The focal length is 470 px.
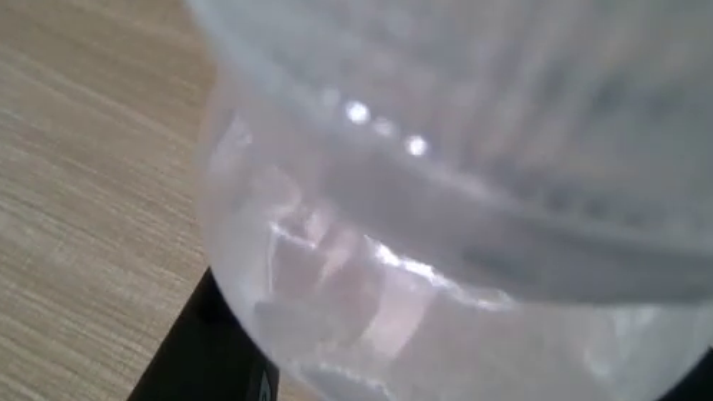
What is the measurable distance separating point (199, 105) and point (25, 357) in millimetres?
150

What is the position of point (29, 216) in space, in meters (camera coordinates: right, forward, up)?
(-0.168, 0.240, -0.008)

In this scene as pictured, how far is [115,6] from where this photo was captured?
294 mm

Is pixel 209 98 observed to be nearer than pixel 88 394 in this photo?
No

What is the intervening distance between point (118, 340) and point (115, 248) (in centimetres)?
4.5

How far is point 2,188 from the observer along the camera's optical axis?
0.25 meters

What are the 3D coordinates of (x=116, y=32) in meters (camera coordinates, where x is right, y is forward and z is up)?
(-0.146, 0.286, 0.103)

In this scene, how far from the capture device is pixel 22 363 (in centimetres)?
21.3

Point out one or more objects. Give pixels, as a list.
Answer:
- bottle (480, 163)

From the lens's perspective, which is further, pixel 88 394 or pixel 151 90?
pixel 151 90

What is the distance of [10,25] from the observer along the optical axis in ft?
0.94

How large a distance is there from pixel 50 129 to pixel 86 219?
62mm

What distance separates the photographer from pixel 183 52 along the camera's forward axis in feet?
0.92

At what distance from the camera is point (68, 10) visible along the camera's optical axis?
0.29 m

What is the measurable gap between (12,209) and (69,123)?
0.178 ft

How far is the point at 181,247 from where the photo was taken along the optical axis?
0.23 meters

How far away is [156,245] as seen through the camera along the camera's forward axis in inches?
9.21
